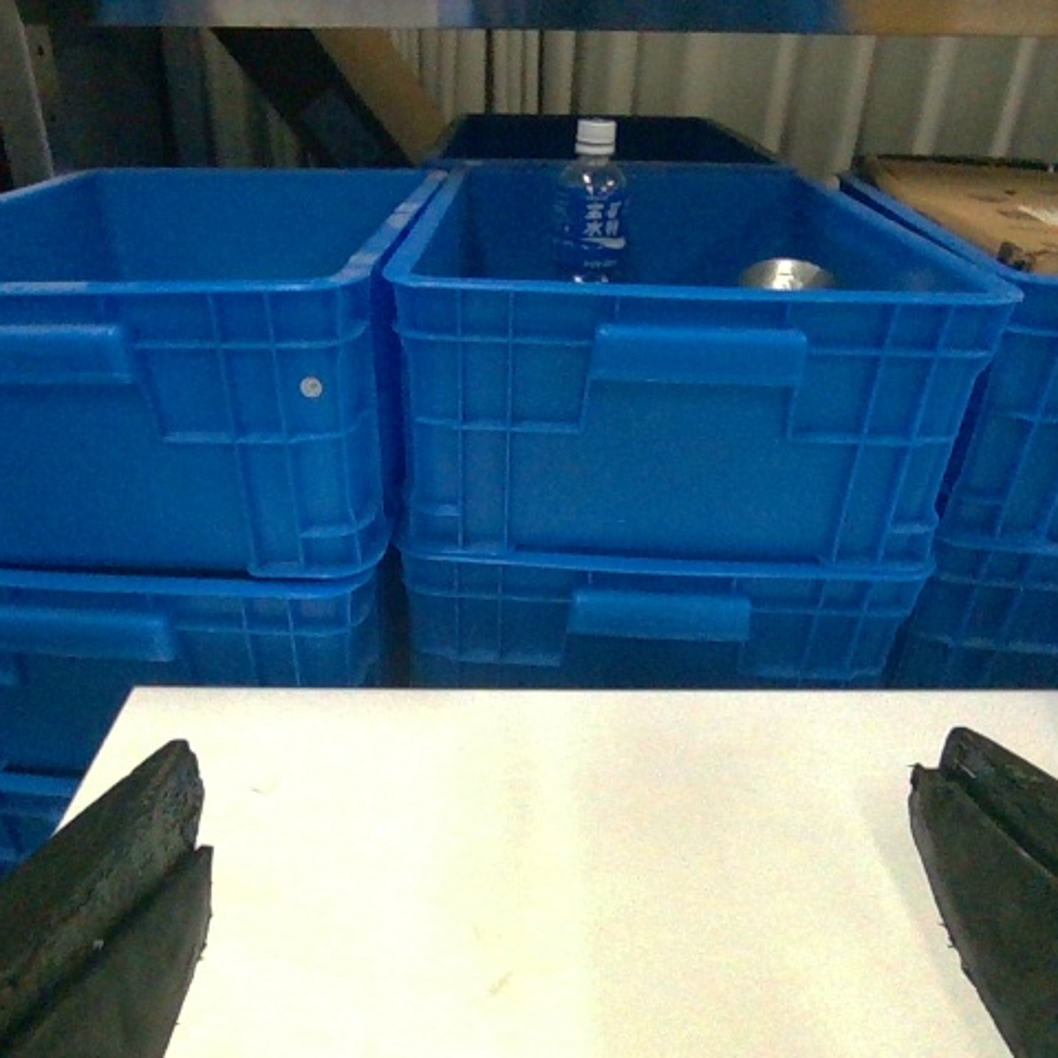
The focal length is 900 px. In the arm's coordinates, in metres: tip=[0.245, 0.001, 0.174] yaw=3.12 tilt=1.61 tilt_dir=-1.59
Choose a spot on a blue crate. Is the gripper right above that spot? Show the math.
Blue crate: pixel (675, 413)
Going straight down, the gripper lands: below the picture
Offset right in the picture ≈ 0.086 m
Offset up in the picture ≈ 0.365 m
Picture right, in the arm's axes = (cos(yaw), sin(yaw)) = (cos(3.12), sin(3.12)) = (-1.000, 0.022)
Picture up, in the arm's axes = (-sin(yaw), cos(yaw)) = (-0.022, -1.000)
Move = offset right × picture right + offset up × picture up = 0.086 × (-1.000, 0.022) + 0.365 × (-0.022, -1.000) = (-0.094, -0.363) m
New position = tip + move = (0.245, 0.001) + (-0.094, -0.363) = (0.151, -0.362) m
Length of the move = √((-0.094)² + (-0.363)²) = 0.375 m
Lined up (within 0.02 m)? 0.375 ≥ 0.02, so no
